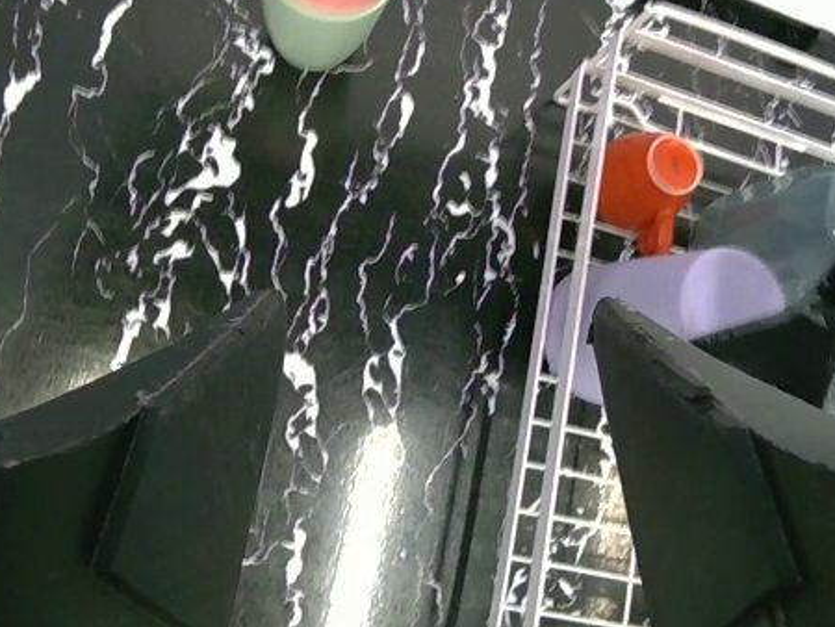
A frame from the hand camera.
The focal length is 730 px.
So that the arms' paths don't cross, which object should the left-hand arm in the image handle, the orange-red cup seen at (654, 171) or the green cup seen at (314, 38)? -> The green cup
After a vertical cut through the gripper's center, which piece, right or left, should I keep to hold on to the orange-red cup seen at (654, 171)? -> Right
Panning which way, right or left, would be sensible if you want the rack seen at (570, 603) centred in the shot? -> Right
